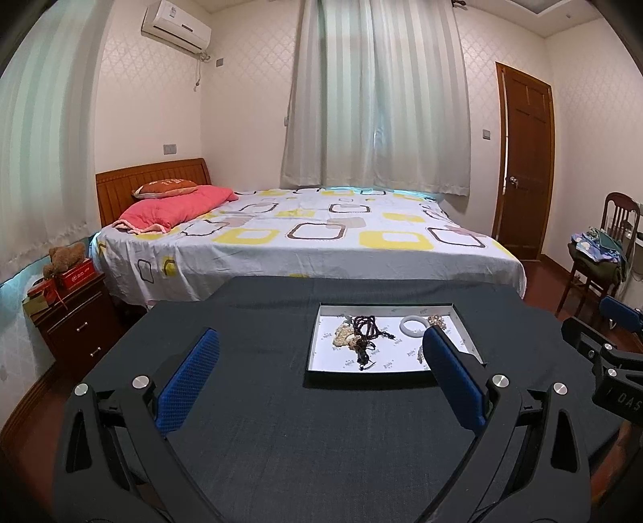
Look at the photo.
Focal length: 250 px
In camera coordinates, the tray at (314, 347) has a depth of 0.468 meters.
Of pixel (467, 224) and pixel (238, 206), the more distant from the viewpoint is pixel (467, 224).
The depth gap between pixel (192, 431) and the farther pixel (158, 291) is 0.649 meters.
